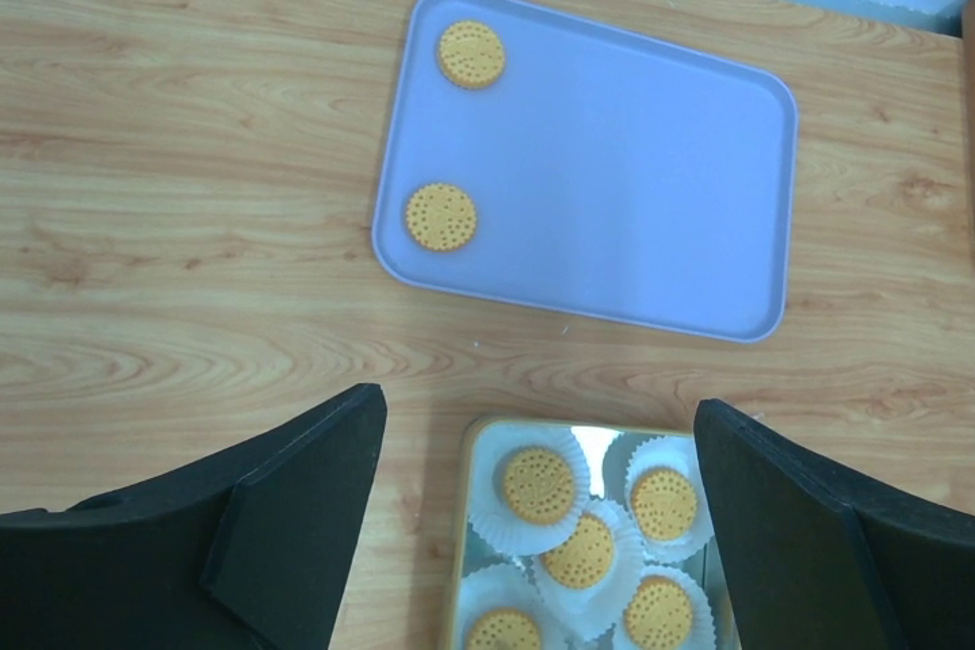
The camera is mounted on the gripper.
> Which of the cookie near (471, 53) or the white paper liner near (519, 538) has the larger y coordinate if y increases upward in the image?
The cookie.
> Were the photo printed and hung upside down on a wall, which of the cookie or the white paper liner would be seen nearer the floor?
The cookie.
